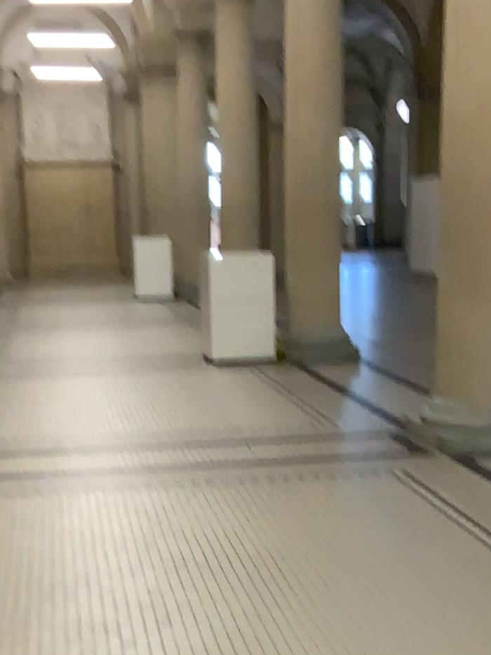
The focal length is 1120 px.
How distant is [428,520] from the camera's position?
4.88 metres

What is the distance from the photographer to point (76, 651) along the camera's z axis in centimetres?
349

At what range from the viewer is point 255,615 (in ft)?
12.5

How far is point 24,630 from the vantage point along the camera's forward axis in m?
3.67

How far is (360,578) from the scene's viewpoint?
4157mm
